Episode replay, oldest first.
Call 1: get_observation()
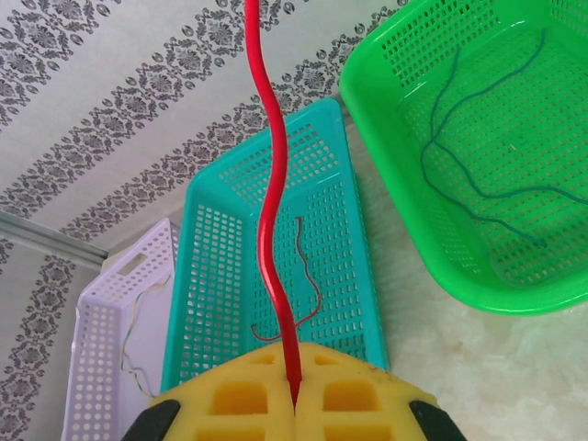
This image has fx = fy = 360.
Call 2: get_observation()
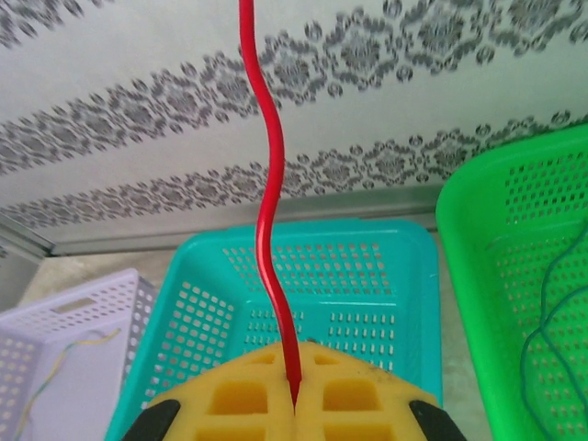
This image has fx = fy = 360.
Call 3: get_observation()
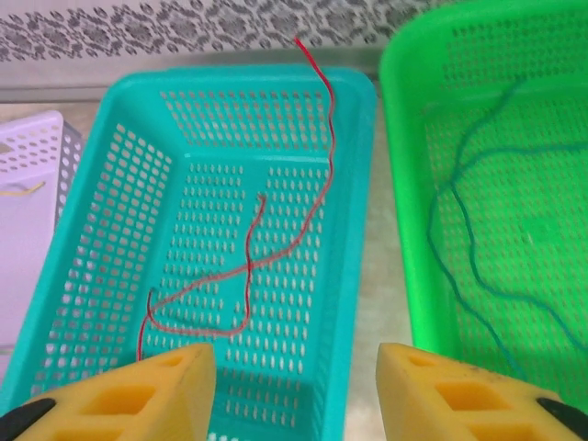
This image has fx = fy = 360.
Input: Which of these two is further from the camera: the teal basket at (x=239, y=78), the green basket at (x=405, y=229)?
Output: The teal basket, I'd say.
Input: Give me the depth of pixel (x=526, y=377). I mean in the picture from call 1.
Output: It's about 0.298m away.
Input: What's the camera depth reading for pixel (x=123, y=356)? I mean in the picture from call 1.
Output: About 0.637m.
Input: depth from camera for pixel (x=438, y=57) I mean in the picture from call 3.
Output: Its depth is about 0.341m.
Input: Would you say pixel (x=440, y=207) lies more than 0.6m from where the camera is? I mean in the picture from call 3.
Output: nope
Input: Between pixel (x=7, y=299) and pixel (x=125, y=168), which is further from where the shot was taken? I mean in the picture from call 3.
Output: It's pixel (x=7, y=299).
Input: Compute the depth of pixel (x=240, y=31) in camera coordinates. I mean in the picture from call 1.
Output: About 0.465m from the camera.
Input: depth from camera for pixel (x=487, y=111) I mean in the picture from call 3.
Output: Its depth is about 0.374m.
